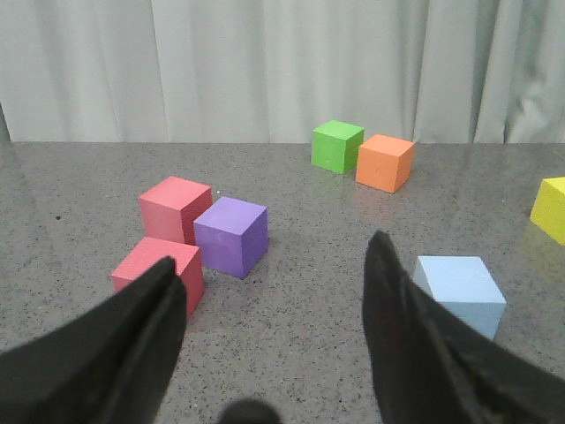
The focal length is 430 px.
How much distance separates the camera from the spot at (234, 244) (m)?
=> Approx. 0.452m
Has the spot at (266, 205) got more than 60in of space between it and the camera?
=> Nope
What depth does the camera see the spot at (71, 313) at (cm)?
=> Approx. 43.4cm
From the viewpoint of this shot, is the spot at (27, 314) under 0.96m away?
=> Yep
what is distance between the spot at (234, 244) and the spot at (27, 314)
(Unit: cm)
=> Approx. 21.4cm
